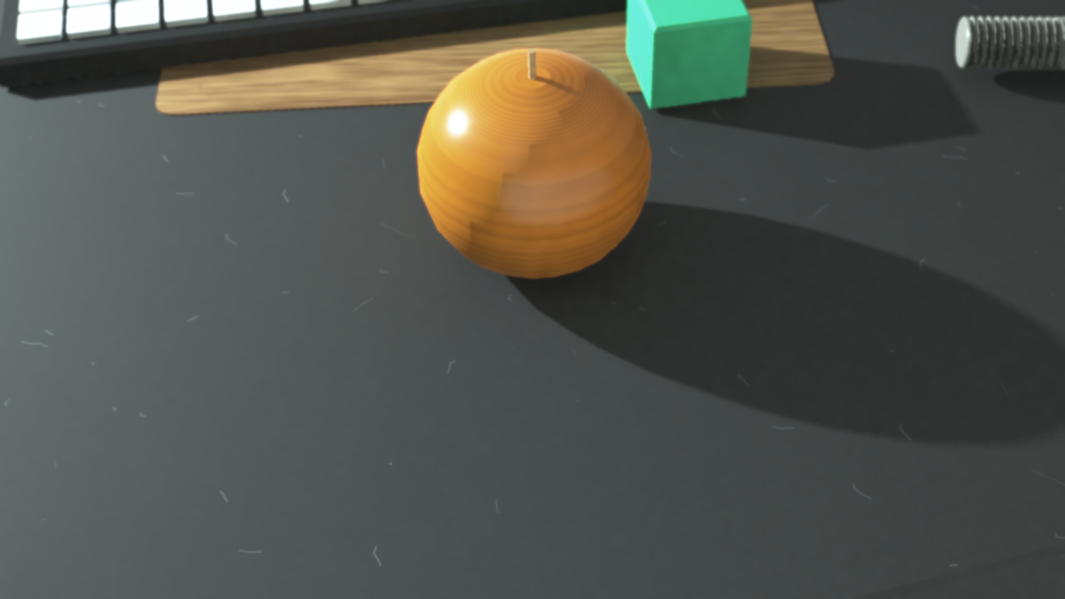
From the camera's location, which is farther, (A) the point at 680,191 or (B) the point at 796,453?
(A) the point at 680,191

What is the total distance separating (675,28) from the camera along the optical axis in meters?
0.569

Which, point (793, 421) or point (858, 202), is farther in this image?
point (858, 202)

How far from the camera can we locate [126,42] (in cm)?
60.9

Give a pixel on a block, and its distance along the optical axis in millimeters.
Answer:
[689, 49], 576 millimeters

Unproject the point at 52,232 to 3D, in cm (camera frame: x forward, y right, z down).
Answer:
(55.2, -17.0, -2.4)

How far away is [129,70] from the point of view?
61.5 cm

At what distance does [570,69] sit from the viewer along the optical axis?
19.62 inches

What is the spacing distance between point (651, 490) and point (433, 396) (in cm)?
7.7

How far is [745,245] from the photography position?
1.772 feet

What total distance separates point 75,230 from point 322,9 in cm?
13.9

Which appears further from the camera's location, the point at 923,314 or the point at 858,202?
the point at 858,202

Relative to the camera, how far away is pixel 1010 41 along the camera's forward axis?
58.8cm

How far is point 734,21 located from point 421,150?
138 mm

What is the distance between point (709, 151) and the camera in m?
0.577

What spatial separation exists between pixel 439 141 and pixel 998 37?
0.231 meters

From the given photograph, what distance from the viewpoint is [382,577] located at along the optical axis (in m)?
0.444

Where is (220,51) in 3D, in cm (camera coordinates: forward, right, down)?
(61.7, -12.4, -9.8)
